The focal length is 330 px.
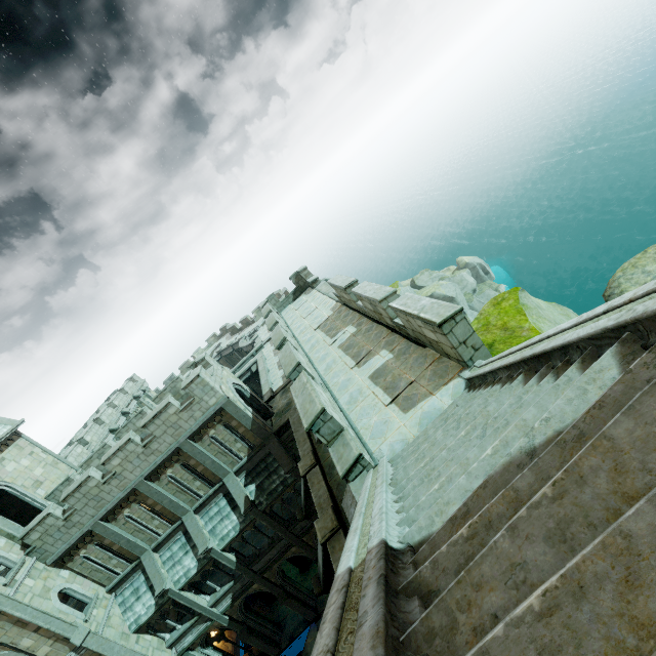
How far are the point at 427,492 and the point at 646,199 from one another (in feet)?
202

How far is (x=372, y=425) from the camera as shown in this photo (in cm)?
766

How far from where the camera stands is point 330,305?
53.6 ft

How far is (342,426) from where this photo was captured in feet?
23.8

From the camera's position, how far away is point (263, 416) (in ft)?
73.6

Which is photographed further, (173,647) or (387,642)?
(173,647)

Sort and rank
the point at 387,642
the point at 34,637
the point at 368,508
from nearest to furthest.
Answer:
the point at 387,642 → the point at 368,508 → the point at 34,637

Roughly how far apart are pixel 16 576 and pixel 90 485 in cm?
511

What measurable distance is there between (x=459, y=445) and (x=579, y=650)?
111 inches

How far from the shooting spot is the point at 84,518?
692 inches

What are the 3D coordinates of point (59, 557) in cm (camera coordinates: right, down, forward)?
(-1457, 1245, 1783)

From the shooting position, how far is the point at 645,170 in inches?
2143

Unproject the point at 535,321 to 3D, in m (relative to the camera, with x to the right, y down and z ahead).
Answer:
(4.79, -0.15, 7.57)

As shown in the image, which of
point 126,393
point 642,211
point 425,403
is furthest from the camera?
point 642,211

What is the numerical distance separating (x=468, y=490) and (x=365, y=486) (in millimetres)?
3127

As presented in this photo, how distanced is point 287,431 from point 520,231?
62.9 metres

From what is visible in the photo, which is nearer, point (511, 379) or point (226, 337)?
point (511, 379)

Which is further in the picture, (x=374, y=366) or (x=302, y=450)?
(x=302, y=450)

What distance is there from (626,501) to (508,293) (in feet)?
27.4

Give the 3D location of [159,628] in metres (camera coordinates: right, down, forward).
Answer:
(-10.19, 18.19, 19.83)

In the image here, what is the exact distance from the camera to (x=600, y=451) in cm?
152

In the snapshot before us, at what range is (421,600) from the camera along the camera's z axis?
1.79m

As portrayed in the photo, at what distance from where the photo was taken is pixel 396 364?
8.91 m
